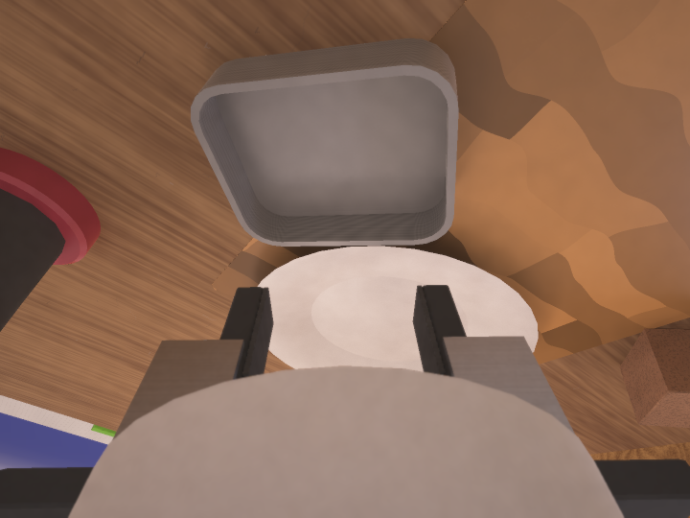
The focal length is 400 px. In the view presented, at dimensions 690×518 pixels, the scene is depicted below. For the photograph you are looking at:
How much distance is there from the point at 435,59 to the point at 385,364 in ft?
0.91

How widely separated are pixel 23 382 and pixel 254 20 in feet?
2.16

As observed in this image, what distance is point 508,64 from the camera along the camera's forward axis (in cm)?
16.6

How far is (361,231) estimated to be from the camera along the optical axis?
22.7 centimetres

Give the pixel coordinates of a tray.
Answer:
(335, 143)

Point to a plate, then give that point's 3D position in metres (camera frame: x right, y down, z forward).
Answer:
[378,304], at (0.025, 0.034, 0.302)

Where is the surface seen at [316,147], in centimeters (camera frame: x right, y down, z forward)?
(-1.4, -5.7, 20.5)

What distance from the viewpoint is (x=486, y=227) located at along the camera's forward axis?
235mm

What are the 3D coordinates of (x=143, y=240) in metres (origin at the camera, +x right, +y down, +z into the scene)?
(-0.145, -0.013, 0.290)

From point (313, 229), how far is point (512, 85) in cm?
12.3

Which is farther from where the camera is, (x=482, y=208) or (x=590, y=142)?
(x=482, y=208)

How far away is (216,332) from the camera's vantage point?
382 mm

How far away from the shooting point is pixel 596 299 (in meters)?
0.27

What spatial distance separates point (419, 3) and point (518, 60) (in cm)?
4.7

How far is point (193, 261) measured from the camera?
0.30 meters

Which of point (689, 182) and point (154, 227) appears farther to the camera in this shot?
point (154, 227)

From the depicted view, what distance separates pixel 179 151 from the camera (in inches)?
8.82

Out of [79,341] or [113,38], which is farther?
[79,341]

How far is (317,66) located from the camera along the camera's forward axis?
16.0cm
